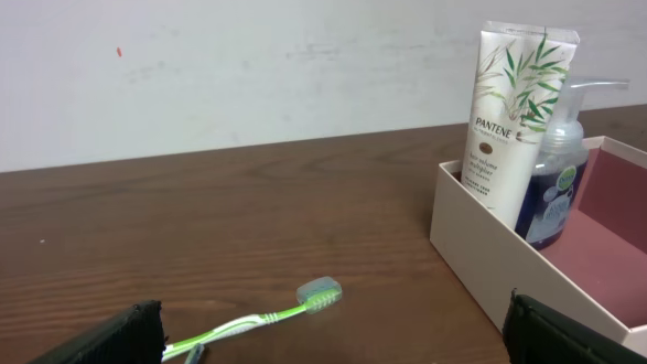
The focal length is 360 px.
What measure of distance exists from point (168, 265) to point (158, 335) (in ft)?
1.003

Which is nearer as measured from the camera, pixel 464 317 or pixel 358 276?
pixel 464 317

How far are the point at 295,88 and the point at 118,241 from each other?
0.338 metres

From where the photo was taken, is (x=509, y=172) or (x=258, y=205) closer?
(x=509, y=172)

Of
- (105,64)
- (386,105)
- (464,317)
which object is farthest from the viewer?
(386,105)

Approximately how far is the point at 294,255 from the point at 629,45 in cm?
70.0

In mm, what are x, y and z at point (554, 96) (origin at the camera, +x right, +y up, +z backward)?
(160, 59, -245)

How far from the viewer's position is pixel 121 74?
21.17 inches

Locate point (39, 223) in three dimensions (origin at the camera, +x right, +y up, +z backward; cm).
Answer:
(-35.9, -5.2, -45.0)

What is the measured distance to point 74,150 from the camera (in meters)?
0.584

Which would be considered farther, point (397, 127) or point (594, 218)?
point (397, 127)

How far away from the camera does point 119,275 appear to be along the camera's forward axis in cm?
36.1

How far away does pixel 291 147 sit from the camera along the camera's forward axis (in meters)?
0.609

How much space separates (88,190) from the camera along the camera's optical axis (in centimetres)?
51.6

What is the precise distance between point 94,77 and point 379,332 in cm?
53.7

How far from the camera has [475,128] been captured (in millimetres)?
281

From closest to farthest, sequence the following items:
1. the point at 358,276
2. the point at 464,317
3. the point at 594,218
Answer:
the point at 464,317, the point at 358,276, the point at 594,218

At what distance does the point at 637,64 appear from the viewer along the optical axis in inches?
25.37

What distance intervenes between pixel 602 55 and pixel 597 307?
2.073 ft

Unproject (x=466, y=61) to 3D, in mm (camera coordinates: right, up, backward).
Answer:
(240, 202, -598)

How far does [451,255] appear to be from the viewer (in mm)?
338

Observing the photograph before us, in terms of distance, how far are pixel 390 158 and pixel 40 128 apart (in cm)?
54.9

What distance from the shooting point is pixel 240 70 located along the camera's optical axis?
1.832 feet
